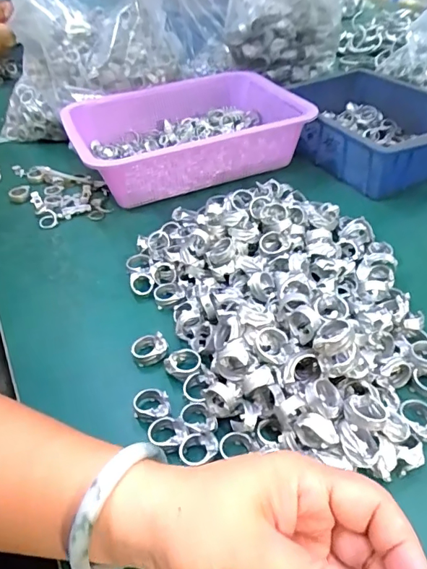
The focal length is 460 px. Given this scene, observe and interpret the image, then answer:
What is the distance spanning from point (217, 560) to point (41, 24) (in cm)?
74.6

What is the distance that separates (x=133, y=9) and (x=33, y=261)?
431 mm

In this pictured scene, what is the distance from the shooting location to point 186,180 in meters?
0.575

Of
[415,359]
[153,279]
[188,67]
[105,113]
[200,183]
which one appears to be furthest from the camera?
[188,67]

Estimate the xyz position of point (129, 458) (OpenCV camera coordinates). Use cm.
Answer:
(-4.2, 8.7, 23.3)

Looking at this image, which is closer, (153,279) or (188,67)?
(153,279)

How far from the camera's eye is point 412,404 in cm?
33.5

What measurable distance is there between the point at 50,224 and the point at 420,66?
21.87 inches

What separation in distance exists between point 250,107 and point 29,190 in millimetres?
342

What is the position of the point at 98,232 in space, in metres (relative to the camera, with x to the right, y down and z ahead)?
(-0.135, -0.062, 0.534)

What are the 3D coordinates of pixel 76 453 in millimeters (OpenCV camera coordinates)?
(-73, 90, 246)

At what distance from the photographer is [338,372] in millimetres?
306

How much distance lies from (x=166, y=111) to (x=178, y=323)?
1.373 ft

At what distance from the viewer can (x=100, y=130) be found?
660mm

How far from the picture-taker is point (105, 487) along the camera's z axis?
0.713ft

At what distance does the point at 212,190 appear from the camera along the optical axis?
594 mm

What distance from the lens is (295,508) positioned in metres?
0.200

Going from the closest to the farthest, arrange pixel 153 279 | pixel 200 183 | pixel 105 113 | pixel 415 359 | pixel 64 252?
pixel 415 359 < pixel 153 279 < pixel 64 252 < pixel 200 183 < pixel 105 113

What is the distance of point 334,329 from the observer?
0.322 m

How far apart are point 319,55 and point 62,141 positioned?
0.436m

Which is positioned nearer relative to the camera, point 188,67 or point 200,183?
point 200,183

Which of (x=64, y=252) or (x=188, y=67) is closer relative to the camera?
(x=64, y=252)

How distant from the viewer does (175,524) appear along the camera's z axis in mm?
195
